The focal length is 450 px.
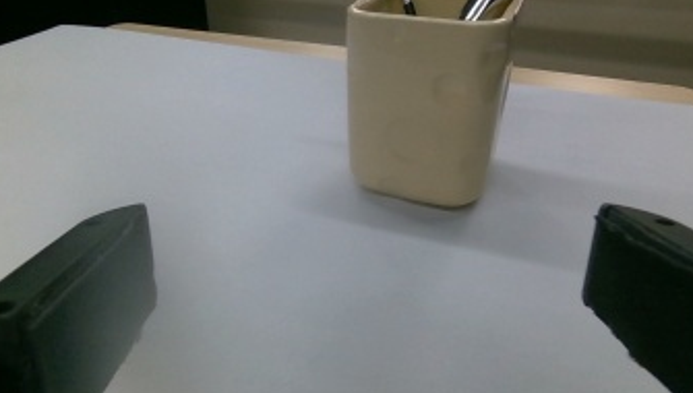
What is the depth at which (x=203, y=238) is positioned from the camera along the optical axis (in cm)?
25.1

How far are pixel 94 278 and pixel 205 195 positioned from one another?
0.728 ft

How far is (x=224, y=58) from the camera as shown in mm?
491

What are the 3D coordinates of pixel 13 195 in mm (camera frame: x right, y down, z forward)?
(-221, -1, 288)

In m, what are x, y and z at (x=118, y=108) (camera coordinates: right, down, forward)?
(-0.206, -0.079, 0.395)

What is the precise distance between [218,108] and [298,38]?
142.0 cm

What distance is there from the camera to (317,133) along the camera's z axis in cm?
34.8

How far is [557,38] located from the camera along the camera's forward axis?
1.403m

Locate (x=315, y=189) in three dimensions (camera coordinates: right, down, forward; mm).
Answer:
(-20, -5, 287)

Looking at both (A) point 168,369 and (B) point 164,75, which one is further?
(B) point 164,75

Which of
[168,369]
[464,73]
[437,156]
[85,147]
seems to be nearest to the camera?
[168,369]

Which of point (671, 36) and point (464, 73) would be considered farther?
point (671, 36)

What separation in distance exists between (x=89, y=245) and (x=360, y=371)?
136 mm

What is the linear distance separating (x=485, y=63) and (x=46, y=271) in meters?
0.194

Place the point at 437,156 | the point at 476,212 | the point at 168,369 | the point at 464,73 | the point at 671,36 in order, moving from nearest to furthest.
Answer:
the point at 168,369
the point at 464,73
the point at 437,156
the point at 476,212
the point at 671,36

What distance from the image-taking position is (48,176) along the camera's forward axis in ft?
1.001

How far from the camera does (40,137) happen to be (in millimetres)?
353

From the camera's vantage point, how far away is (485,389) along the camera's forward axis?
0.575 ft

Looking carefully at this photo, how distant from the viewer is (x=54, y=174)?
0.308 meters

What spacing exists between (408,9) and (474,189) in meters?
0.114

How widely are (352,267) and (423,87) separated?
0.096 metres

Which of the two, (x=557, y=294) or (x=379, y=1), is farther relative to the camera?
(x=379, y=1)

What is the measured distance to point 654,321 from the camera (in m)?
0.076
